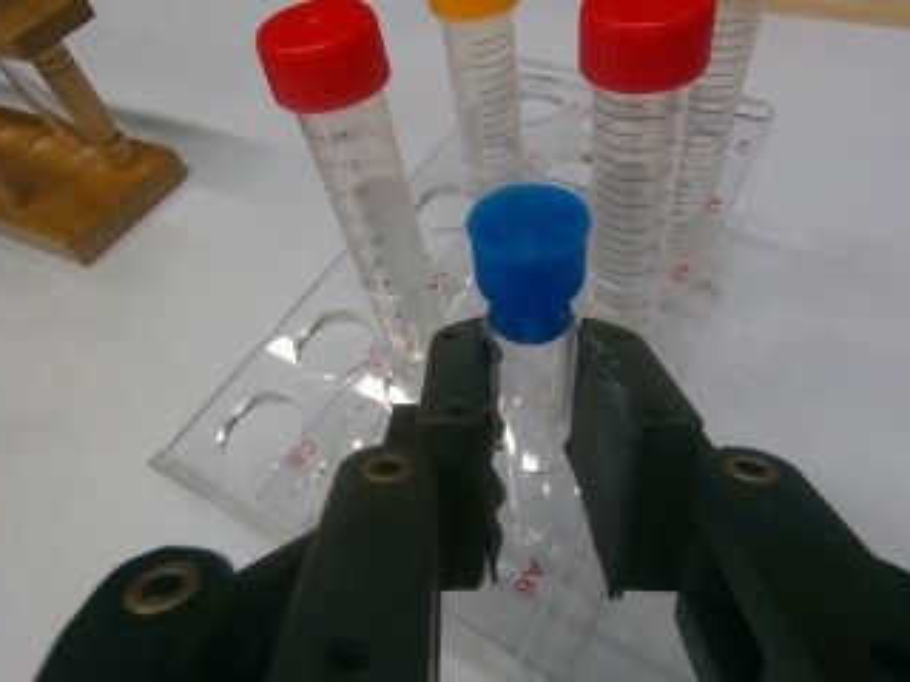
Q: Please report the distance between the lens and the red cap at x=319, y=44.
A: 9.7 cm.
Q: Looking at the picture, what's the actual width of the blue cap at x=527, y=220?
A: 1.2 cm.
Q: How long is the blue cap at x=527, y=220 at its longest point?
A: 1.8 cm.
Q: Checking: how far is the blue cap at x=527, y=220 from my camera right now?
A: 6.8 cm.
